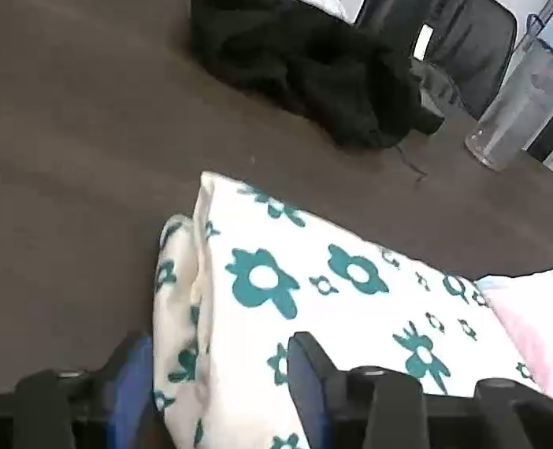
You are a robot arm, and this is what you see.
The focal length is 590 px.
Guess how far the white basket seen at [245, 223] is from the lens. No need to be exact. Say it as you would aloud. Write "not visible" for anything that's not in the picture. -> not visible
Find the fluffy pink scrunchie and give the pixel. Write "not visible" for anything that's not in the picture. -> not visible
How far does the camera sit from the black garment seen at [298, 62]? No need to be exact. Say it as you would aloud. Write "not visible" for anything that's not in the picture. -> forty-nine centimetres
Point to a dark wooden counter. Write "not visible" for anything that's not in the picture. -> [5, 175]
Would point [38, 150] be farther from the viewpoint than point [206, 142]? Answer yes or no. -> no
